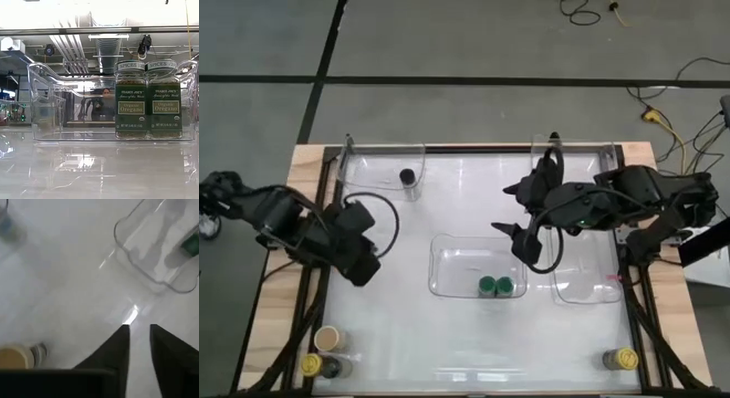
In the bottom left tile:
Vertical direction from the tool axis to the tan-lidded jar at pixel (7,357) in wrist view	down
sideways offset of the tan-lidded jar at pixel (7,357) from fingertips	168 mm to the left
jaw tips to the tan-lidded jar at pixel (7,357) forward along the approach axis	103 mm
